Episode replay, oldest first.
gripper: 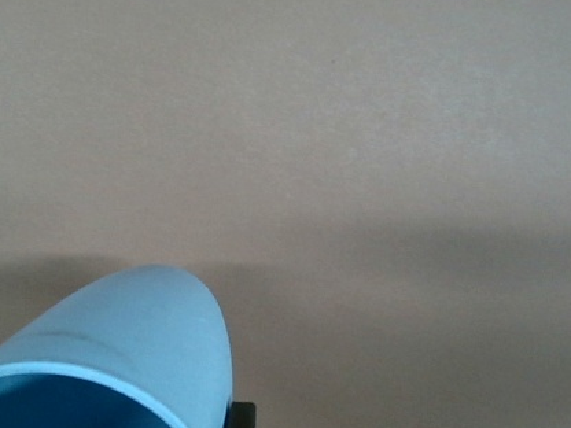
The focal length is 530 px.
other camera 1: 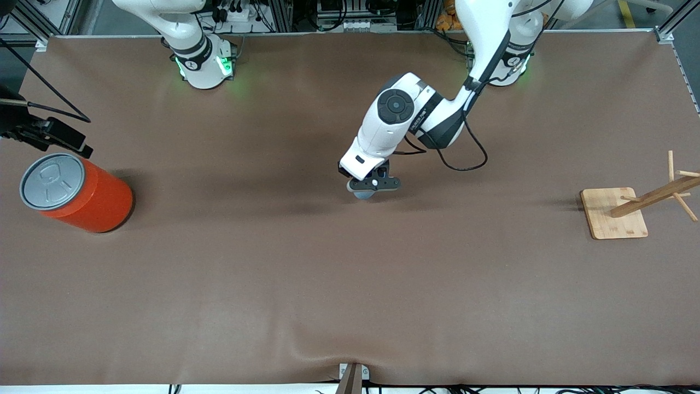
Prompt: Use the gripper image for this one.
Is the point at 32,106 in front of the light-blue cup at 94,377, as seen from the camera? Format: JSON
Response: {"estimate": false}

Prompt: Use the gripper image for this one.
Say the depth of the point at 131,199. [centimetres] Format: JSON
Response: {"estimate_cm": 27.1}

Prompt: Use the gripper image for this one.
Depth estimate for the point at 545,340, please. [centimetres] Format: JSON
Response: {"estimate_cm": 34.3}

